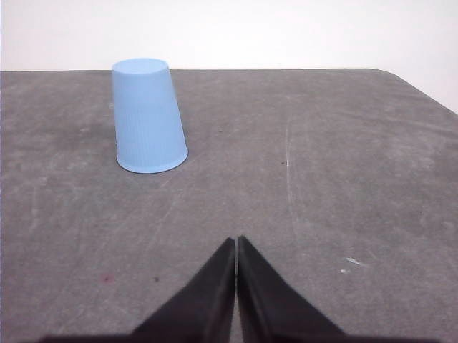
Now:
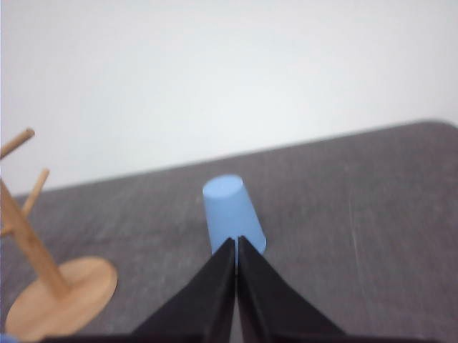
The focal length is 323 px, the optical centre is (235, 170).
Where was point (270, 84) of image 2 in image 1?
out of view
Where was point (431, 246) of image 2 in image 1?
[367, 174]
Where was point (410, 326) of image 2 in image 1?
[338, 245]
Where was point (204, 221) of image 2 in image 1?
[114, 126]
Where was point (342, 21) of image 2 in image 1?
out of view
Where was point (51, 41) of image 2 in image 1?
out of view
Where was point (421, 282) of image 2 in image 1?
[353, 205]
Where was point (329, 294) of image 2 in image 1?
[252, 208]
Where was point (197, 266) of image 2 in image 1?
[95, 170]
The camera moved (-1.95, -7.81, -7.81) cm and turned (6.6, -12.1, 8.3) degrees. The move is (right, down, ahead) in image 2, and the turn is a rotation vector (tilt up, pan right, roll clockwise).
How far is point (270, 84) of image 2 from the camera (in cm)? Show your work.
Match in image 1: out of view, so can't triangulate
Estimated depth: about 72.2 cm
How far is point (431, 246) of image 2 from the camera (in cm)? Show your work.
Match in image 1: (367, 174)
Lens distortion: small
With the camera's turn undone = (367, 174) rotated by (-6.6, 12.1, -8.3) degrees = (458, 187)
Disparity in y = 187 - 246 = -59 px
Pixels from centre = 187 - 170 = 17 px
Depth = (focal length * move down - pixels from centre * move ahead) / disparity = (323 * (-7.81) - 17 * (-7.81)) / (-59) = (-2522.63 - (-132.77)) / (-59) = -2389.86 / (-59) = 40.5 cm
